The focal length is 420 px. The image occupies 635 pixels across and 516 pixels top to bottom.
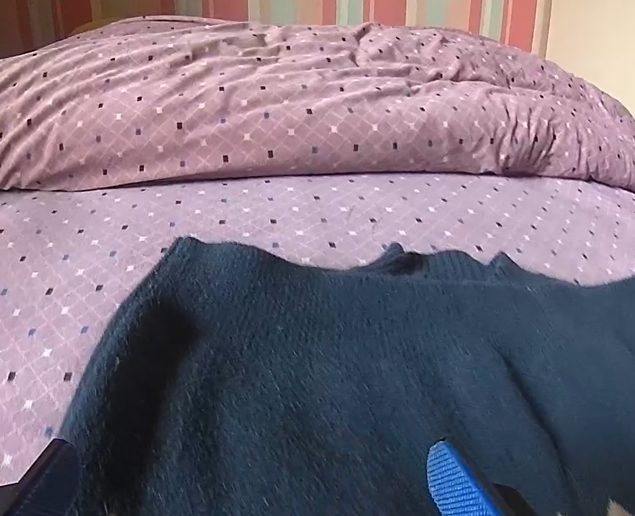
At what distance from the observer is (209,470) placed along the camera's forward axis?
0.567 ft

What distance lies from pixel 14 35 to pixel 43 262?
1379mm

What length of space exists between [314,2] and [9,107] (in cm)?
111.5

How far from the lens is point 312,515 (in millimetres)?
163

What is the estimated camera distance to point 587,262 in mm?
441

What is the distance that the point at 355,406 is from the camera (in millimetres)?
225

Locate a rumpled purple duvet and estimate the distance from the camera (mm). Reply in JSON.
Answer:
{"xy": [252, 108], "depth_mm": 507}

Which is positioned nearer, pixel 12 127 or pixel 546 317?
pixel 546 317

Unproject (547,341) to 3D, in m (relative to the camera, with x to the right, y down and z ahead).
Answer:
(0.173, 0.054, 0.280)

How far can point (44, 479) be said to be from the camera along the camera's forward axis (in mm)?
73

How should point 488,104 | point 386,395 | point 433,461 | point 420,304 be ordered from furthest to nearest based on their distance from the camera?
1. point 488,104
2. point 420,304
3. point 386,395
4. point 433,461

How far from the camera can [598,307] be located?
328 millimetres

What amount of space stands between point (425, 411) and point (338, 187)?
1.138ft

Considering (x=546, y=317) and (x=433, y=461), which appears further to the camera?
(x=546, y=317)

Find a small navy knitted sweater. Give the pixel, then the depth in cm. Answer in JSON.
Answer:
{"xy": [321, 406], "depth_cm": 22.2}

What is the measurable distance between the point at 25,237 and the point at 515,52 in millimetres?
971

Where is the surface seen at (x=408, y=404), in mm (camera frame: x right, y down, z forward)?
(53, 80, 227)

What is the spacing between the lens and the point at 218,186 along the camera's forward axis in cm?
51.4

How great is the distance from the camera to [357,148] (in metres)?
0.53
